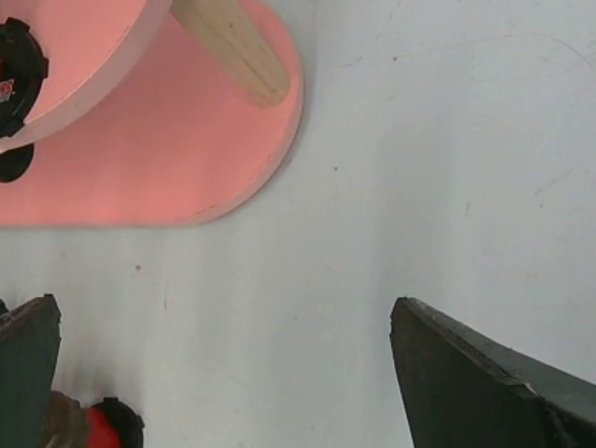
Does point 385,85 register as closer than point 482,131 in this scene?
No

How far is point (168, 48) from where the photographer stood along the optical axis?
433 millimetres

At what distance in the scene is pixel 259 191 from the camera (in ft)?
1.37

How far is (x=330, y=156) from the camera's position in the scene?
1.337ft

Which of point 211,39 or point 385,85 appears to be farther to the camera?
point 385,85

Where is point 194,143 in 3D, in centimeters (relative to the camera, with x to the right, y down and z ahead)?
(-7.1, -5.4, 40.8)

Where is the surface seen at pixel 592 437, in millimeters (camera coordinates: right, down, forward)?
(32, 24, 70)

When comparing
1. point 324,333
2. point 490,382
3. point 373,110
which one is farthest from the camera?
point 373,110

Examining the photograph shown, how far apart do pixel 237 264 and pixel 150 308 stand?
73 mm

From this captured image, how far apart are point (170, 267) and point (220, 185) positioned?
0.07 metres

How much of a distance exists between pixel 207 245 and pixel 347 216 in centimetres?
10.0

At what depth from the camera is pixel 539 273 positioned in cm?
35.4

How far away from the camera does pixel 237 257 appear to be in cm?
41.0

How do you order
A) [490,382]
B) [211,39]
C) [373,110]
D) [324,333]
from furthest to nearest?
[373,110]
[324,333]
[211,39]
[490,382]

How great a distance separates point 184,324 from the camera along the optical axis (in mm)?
410

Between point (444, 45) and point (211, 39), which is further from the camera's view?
point (444, 45)

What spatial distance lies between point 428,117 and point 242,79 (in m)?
0.12

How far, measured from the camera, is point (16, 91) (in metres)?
0.24

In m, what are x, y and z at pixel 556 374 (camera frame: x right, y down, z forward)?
(0.040, 0.023, 0.097)

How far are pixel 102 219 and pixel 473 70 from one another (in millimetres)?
266

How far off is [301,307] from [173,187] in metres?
0.12

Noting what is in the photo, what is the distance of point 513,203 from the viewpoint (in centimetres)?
36.7

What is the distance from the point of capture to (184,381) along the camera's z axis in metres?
0.40
